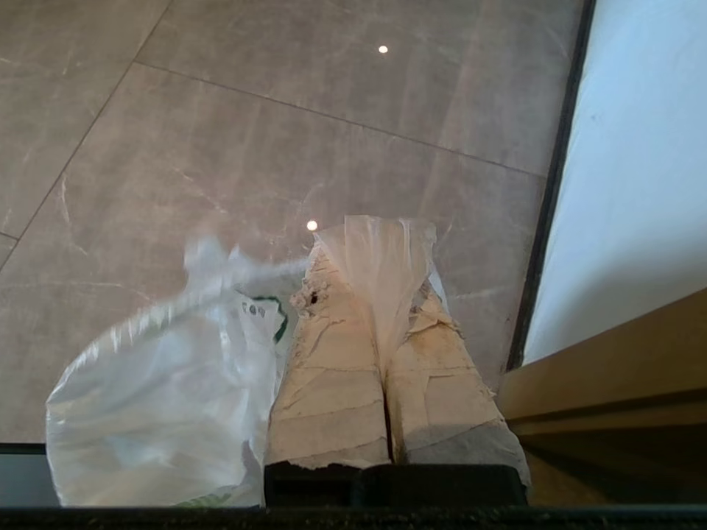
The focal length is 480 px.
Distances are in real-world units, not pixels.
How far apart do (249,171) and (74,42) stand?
488 millimetres

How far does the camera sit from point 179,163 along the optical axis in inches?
33.02

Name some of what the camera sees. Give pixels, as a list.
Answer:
- trash bag (160, 397)

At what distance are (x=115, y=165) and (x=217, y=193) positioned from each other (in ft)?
0.654

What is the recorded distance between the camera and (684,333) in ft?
1.137

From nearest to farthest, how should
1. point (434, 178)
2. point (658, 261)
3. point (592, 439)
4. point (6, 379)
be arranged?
point (658, 261)
point (592, 439)
point (6, 379)
point (434, 178)

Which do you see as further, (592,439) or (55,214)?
(55,214)

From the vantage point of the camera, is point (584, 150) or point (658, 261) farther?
point (584, 150)

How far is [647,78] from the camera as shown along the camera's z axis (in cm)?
59.7

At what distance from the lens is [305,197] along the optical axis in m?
0.826

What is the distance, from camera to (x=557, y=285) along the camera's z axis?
674mm

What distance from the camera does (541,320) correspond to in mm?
689

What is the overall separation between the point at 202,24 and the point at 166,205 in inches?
16.82

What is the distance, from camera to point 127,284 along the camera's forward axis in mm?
748

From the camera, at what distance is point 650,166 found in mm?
515

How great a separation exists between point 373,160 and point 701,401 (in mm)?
638

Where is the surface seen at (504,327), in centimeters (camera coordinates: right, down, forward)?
(23.3, 9.7, 76.0)

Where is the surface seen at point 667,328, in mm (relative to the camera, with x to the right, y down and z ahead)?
(233, 48, 368)
